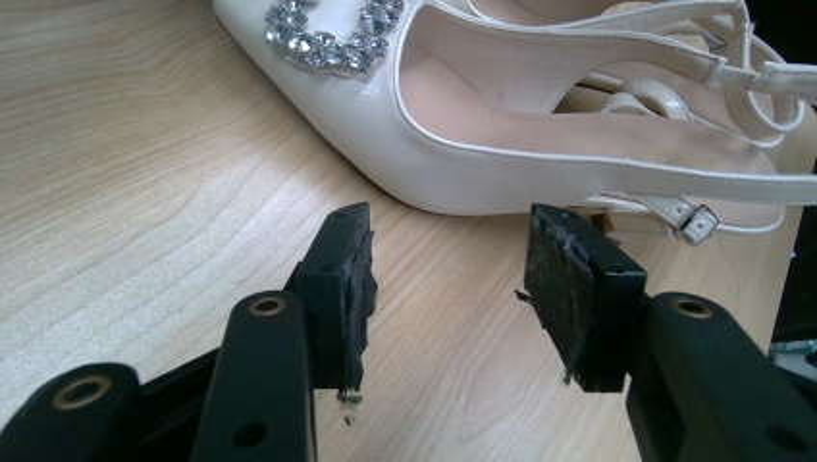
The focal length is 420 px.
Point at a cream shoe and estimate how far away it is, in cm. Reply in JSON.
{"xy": [444, 122], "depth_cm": 17.5}
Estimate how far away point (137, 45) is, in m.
0.154
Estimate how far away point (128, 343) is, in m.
0.121
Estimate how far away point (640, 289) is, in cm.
7.2
